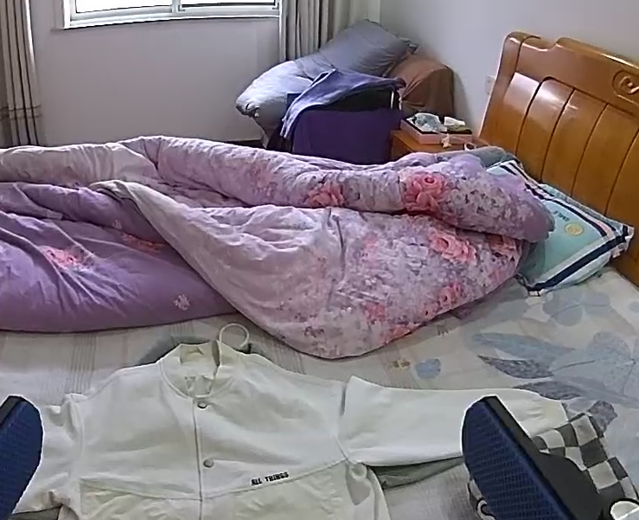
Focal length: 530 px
Q1. Could you tell me how far apart the white jacket at pixel (222, 500) and the purple quilt at pixel (252, 240) really are? No need to be exact. Use a full sentence.
A1. Between the white jacket at pixel (222, 500) and the purple quilt at pixel (252, 240), the distance is 0.6 m.

Q2. How much farther into the scene does the purple quilt at pixel (252, 240) lie than the white jacket at pixel (222, 500)? No need to be exact. Use a full sentence.
A2. The extra depth of the purple quilt at pixel (252, 240) over the white jacket at pixel (222, 500) is 0.4 m.

Q3. Estimate the camera's range to the point at (250, 110). No need to be exact. Use a full sentence.
A3. The camera sees the point at (250, 110) at a depth of 2.8 m.

Q4. Of the point at (444, 31) and the point at (366, 234), which lies nearer to the camera? Use a full sentence.
A4. Of the two, the point at (444, 31) and the point at (366, 234), the one nearest the camera is the point at (366, 234).

Q5. Determine whether the point at (329, 359) is positioned at a distance of less than 0.7 m from the camera.
A5. no

